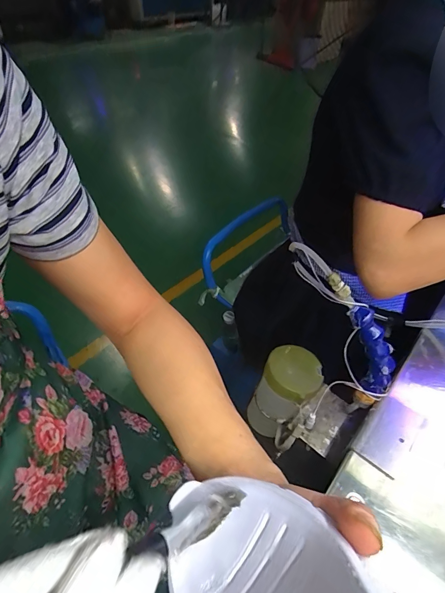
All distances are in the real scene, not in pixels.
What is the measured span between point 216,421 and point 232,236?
4.016 ft

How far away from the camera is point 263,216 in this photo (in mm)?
1329

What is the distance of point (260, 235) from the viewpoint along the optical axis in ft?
4.557

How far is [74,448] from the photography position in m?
0.364

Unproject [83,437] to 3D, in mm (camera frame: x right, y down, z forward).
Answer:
(-151, 153, 380)

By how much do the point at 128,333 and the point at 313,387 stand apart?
0.233 meters

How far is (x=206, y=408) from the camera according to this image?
289 millimetres

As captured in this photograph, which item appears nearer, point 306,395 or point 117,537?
point 117,537

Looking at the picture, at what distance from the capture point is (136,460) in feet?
1.422

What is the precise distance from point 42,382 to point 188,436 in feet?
0.631

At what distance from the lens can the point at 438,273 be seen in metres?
0.386

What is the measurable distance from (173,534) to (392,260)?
33.9 cm

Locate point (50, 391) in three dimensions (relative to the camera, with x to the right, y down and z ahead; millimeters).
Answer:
(-183, 101, 373)

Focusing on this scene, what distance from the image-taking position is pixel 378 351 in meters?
0.361

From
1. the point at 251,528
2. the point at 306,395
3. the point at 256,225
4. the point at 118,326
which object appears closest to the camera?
the point at 251,528

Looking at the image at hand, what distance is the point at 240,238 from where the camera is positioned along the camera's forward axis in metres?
1.445

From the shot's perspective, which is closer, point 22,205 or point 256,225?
point 22,205

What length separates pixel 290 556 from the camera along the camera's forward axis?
0.178 metres

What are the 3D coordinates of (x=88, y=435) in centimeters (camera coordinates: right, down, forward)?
(-14.8, 15.3, 38.6)

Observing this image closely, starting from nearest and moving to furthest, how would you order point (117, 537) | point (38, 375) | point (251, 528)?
point (117, 537) → point (251, 528) → point (38, 375)

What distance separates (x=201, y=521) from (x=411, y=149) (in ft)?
1.267

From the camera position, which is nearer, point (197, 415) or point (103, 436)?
point (197, 415)

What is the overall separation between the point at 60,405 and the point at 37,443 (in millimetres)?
52
